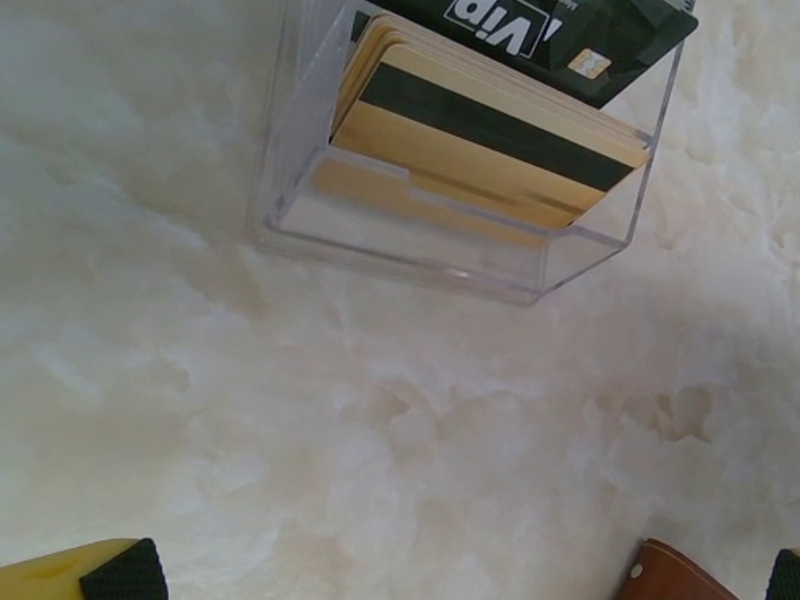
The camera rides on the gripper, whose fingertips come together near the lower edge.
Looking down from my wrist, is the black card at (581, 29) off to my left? No.
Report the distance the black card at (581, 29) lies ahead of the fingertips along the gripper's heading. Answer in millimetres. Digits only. 125
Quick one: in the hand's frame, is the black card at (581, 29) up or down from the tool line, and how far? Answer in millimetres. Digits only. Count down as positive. -77
